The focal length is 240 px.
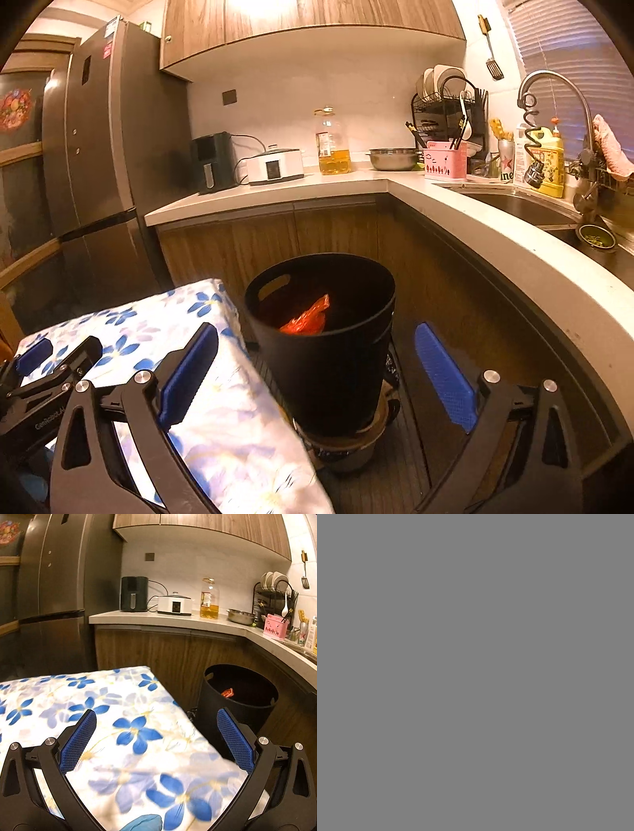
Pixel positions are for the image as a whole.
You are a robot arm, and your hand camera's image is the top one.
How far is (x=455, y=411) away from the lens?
6.7cm

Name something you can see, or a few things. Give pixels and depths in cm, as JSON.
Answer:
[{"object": "black bin", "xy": [325, 340], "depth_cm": 25.5}, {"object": "cabinets", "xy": [278, 238], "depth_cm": 89.4}, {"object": "cloth-covered table", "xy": [222, 396], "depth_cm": 26.6}, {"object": "sink", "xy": [519, 205], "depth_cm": 58.9}, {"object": "bag", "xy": [307, 320], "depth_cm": 39.3}]

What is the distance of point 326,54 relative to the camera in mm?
1025

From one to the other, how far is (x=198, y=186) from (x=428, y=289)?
1116 millimetres

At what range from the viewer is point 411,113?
114.3 cm

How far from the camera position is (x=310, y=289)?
1.544 feet

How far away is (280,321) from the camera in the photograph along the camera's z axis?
0.445 metres

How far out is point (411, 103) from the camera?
112.5 centimetres

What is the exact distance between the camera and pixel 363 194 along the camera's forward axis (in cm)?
80.7

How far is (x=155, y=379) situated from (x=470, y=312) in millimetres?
448

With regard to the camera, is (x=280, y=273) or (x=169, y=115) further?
(x=169, y=115)

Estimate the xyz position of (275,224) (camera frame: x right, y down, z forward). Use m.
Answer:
(-0.149, -0.127, 0.873)

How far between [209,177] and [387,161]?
0.855 m

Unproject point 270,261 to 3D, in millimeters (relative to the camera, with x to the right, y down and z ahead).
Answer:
(-175, 8, 931)

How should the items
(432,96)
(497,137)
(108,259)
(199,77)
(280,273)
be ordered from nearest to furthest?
(280,273) < (497,137) < (108,259) < (432,96) < (199,77)

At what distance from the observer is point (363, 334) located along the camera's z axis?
0.884 feet

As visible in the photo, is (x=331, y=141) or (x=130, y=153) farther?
(x=331, y=141)

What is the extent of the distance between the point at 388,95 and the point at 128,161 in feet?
4.438
